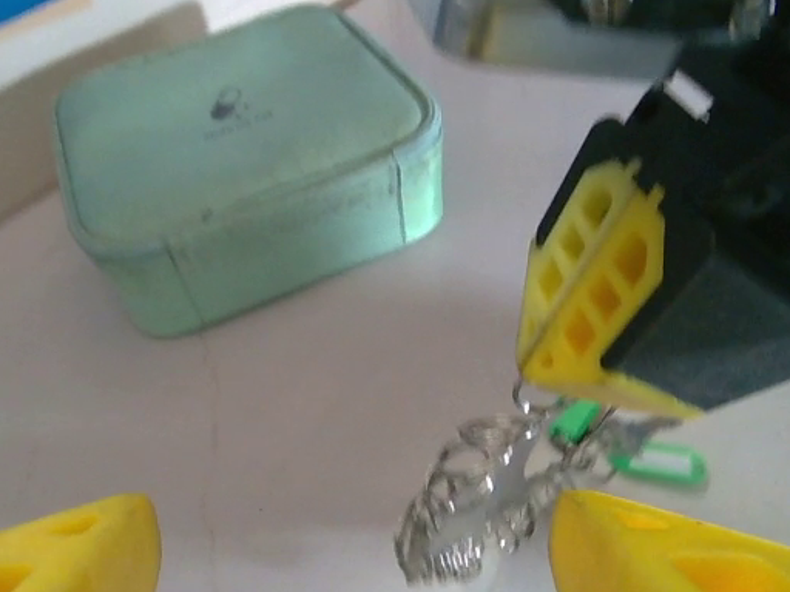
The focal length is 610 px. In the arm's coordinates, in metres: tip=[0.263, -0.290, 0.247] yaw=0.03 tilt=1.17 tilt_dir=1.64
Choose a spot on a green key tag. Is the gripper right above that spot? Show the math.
Green key tag: pixel (651, 466)
Going straight down, the gripper lands: below the image
Offset right in the image ≈ 0.139 m
Offset up in the image ≈ 0.112 m
Image right, in the arm's axes = (cos(yaw), sin(yaw)) = (cos(0.03), sin(0.03)) = (1.000, 0.030)
Image up, in the arm's axes = (-sin(yaw), cos(yaw)) = (-0.030, 1.000)
Move = offset right × image right + offset up × image up = 0.139 × (1.000, 0.030) + 0.112 × (-0.030, 1.000) = (0.136, 0.116) m
Goal = tip + move = (0.263, -0.290) + (0.136, 0.116) = (0.399, -0.174) m
Length of the move = √(0.136² + 0.116²) = 0.179 m
Lined up (within 0.02 m)? 0.179 ≥ 0.02, so no
